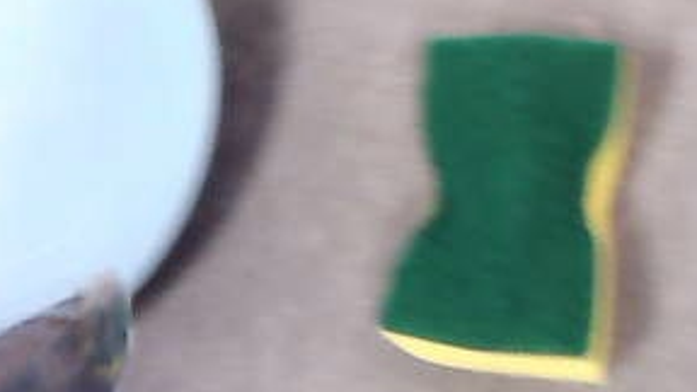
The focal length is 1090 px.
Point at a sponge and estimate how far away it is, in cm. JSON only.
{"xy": [504, 279], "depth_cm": 32.0}
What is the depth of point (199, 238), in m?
0.392
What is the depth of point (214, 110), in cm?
41.1
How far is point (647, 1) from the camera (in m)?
0.381
